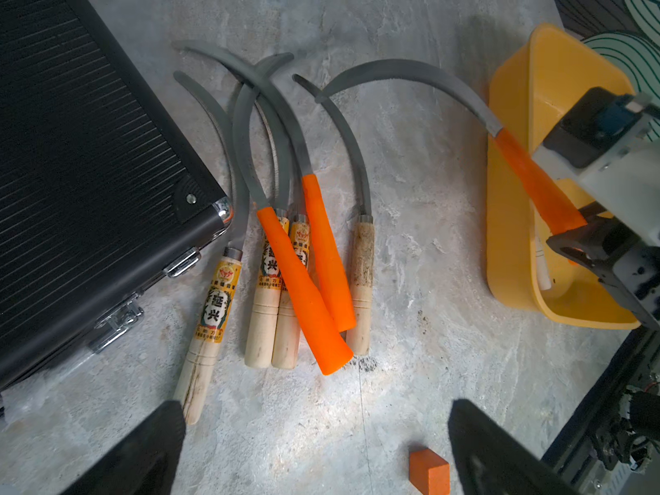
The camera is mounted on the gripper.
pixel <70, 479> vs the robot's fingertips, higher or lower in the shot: lower
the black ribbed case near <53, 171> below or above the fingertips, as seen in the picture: above
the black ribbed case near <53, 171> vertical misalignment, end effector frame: up by 5.3 centimeters
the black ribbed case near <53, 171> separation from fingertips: 19.9 centimeters
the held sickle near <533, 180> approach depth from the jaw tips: 18.5 centimeters
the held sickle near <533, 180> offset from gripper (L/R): right by 19.5 centimeters
